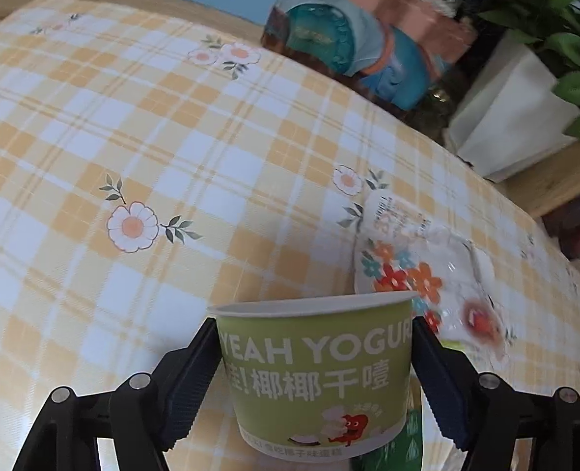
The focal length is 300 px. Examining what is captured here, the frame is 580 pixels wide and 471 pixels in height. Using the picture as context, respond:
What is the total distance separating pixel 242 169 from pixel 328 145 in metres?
0.08

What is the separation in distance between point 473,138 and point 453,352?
0.36 meters

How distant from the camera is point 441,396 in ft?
0.24

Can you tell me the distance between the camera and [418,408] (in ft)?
0.54

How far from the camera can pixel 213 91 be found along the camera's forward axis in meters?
0.22

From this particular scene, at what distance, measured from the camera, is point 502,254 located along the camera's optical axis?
278 millimetres

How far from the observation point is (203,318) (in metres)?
0.15

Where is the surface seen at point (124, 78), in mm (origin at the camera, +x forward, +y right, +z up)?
(192, -134, 125)

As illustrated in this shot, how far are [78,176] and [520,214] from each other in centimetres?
49.4

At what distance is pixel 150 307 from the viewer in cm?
14.3

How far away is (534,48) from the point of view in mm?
198

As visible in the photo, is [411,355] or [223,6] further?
[223,6]

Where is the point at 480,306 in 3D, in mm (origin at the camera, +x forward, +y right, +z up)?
(209, 156, -59)

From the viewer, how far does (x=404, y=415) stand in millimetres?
90

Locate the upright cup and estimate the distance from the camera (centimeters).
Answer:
[320,371], 7.9 centimeters

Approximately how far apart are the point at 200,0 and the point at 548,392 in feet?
2.25

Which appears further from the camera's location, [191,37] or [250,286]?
[191,37]

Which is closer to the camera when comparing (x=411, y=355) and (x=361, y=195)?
(x=411, y=355)
